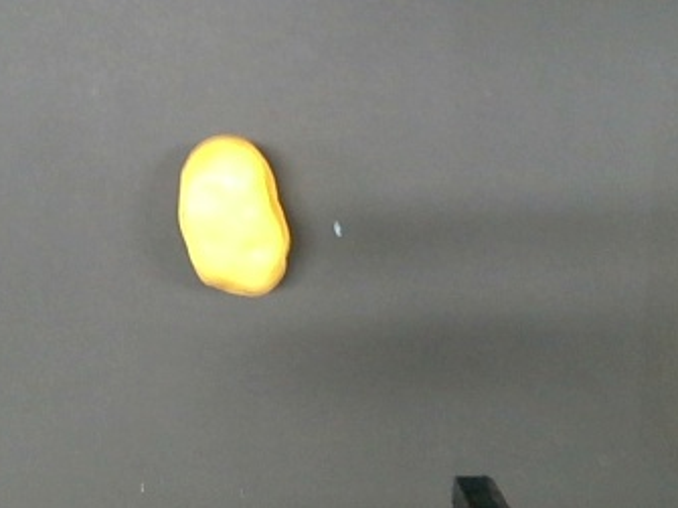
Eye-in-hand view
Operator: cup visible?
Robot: no
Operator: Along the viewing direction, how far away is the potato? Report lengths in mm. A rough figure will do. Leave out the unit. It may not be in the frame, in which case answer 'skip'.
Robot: 435
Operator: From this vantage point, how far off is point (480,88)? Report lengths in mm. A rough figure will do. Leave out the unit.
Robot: 479
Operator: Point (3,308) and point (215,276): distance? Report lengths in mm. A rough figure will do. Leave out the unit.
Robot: 152
